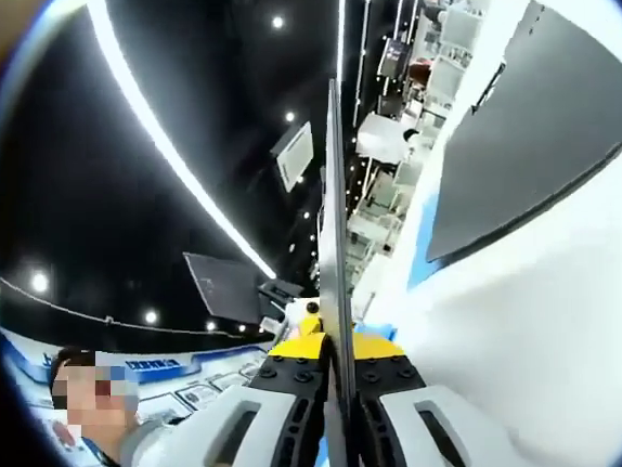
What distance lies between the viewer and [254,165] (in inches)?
112.46

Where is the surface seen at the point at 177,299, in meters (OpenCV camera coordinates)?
(-1.643, 0.791, 2.362)

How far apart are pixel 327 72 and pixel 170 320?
4.412 meters

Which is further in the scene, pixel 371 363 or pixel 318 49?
pixel 318 49

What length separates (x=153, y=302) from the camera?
2.055 meters

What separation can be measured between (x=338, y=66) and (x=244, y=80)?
2171 mm

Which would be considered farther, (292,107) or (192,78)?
(292,107)

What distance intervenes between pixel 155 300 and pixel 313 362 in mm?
2764

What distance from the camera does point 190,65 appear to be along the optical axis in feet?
5.001

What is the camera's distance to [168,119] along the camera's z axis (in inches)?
64.65

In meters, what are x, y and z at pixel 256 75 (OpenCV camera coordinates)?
(-0.718, -1.898, 2.244)

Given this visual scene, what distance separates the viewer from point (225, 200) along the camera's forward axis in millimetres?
2667

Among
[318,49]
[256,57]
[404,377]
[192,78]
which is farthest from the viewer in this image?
[318,49]

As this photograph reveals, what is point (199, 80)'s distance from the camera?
1704 millimetres

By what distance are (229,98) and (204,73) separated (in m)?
0.457

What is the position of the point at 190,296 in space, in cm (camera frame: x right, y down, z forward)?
(-154.0, 78.2, 253.2)

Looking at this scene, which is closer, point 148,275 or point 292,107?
point 148,275

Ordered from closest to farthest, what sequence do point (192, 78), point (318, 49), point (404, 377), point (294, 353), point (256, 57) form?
point (404, 377) → point (294, 353) → point (192, 78) → point (256, 57) → point (318, 49)

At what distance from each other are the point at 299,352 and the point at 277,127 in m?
3.263

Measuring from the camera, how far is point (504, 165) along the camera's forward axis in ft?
0.496

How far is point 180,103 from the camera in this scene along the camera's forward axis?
1.663 m

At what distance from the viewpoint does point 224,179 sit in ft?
8.339

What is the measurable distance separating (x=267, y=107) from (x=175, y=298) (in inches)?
103.35
